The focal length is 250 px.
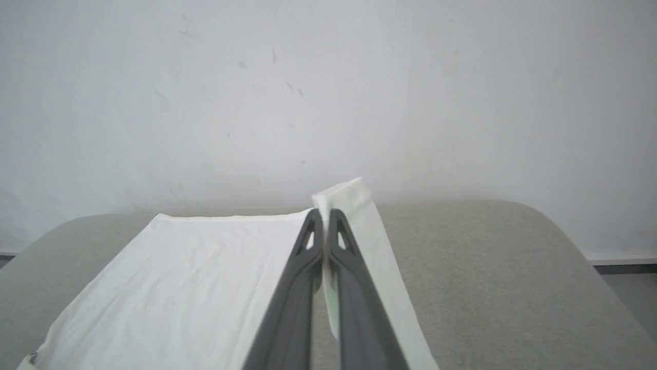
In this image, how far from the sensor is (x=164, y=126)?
565mm

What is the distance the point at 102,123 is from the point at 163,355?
0.567 m

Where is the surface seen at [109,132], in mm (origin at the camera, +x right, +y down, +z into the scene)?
(-525, -128, 596)

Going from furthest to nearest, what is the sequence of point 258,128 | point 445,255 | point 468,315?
point 258,128 → point 445,255 → point 468,315

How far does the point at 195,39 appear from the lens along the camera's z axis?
0.444m

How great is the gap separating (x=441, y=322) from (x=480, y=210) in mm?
241

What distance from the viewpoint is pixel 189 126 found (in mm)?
555

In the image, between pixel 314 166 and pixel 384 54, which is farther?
pixel 314 166

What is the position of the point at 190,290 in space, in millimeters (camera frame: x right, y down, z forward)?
(-193, 148, 356)

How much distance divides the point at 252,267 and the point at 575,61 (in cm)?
60.3

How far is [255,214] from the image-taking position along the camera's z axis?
1.699ft

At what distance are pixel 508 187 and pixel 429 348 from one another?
434 millimetres

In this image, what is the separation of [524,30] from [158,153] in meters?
0.770

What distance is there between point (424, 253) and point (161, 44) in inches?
22.73

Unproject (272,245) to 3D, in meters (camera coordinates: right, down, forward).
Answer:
(-0.088, 0.098, 0.413)

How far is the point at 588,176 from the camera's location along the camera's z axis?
1.642 ft

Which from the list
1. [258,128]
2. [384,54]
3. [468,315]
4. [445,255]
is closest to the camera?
[468,315]

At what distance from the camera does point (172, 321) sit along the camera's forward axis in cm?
31.9

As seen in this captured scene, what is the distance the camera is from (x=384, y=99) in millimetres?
466

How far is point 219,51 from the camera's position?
451 millimetres

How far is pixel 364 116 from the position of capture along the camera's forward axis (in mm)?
491

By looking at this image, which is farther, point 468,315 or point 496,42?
point 496,42
